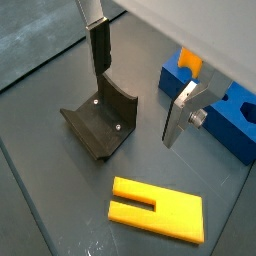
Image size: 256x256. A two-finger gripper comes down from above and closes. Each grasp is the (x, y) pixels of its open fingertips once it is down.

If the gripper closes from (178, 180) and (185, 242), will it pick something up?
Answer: No

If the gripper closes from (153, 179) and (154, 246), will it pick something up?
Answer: Yes

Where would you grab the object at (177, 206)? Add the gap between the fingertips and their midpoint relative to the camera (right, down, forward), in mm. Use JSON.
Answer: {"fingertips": [[152, 243], [156, 182]], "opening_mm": 76, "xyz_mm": [50, 106, 266]}

